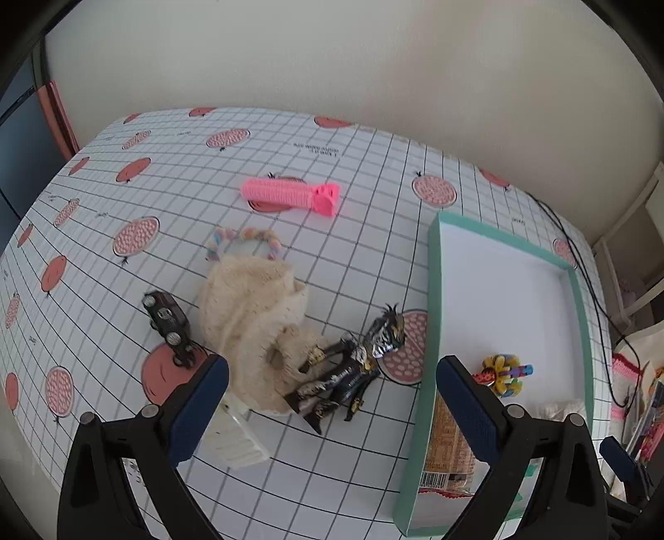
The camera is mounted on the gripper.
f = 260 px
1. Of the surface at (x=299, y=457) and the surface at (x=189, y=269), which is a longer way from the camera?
surface at (x=189, y=269)
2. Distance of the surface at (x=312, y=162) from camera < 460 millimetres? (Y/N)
Y
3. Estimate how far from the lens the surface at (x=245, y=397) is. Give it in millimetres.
144
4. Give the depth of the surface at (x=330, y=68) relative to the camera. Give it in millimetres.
332
